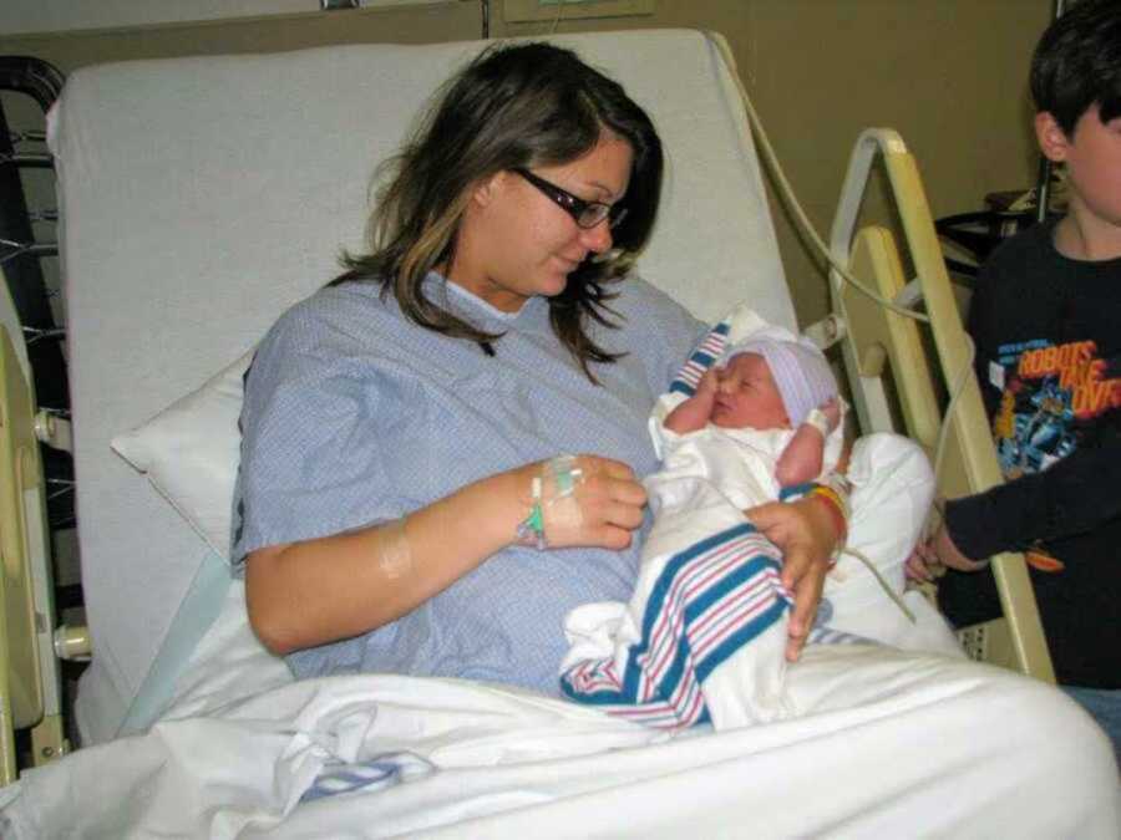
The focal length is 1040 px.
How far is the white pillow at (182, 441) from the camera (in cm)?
157.2
